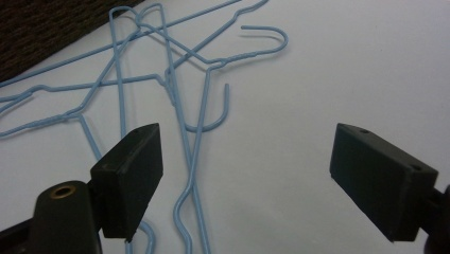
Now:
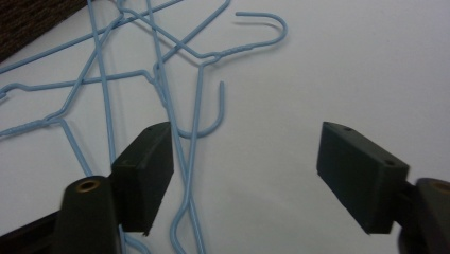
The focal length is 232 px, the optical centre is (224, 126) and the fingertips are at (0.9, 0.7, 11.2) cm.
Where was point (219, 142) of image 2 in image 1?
[223, 136]
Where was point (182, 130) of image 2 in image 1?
[188, 125]
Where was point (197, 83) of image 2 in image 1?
[204, 85]
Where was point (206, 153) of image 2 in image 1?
[210, 145]
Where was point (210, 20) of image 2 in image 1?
[218, 33]
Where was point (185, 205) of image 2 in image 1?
[188, 189]
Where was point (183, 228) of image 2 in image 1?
[185, 211]
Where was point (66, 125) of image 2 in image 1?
[83, 120]
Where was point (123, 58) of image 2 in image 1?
[138, 65]
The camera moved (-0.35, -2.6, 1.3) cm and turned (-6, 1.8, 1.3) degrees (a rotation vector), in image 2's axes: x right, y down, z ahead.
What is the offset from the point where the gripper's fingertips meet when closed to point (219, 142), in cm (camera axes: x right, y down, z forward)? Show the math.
Same point in image 1: (223, 136)
Lens distortion: small
Corrected for the turn = (223, 136) rotated by (6, -1.8, -1.3) degrees = (216, 112)
Parallax in y = 112 − 142 = -30 px
Pixels from centre = 112 − 126 = -14 px
Depth = (focal length × move down − pixels from centre × move ahead) ÷ parallax = (232 × (-2.6) − (-14) × 1.3) ÷ (-30) = (-603.2 − (-18.2)) ÷ (-30) = -585 ÷ (-30) = 19.5 cm
Right of the camera = (x − centre x) × depth ÷ focal length = (219 − 224) × 19.5 ÷ 232 = -0.4 cm
Down from the camera = (y − centre y) × depth ÷ focal length = (142 − 126) × 19.5 ÷ 232 = 1.3 cm
From the fingertips = (right, down, depth) − fingertips = (-0.4, 1.3, 19.5) − (0.9, 0.7, 11.2) = (-1.3, 0.6, 8.3) cm
If I closed now, would that point be between the fingertips? no
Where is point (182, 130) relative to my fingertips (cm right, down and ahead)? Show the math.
Same point in image 1: (188, 125)
Lens distortion: small
Corrected for the turn = (188, 125) rotated by (6, -1.8, -1.3) degrees = (180, 101)
Parallax in y = 101 − 130 = -29 px
Pixels from centre = 101 − 126 = -25 px
Depth = (focal length × move down − pixels from centre × move ahead) ÷ parallax = (232 × (-2.6) − (-25) × 1.3) ÷ (-29) = (-603.2 − (-32.5)) ÷ (-29) = -570.7 ÷ (-29) = 19.7 cm
Right of the camera = (x − centre x) × depth ÷ focal length = (182 − 224) × 19.7 ÷ 232 = -3.6 cm
Down from the camera = (y − centre y) × depth ÷ focal length = (130 − 126) × 19.7 ÷ 232 = 0.3 cm
From the fingertips = (right, down, depth) − fingertips = (-3.6, 0.3, 19.7) − (0.9, 0.7, 11.2) = (-4.5, -0.4, 8.5) cm
If I closed now, would that point be between the fingertips? no
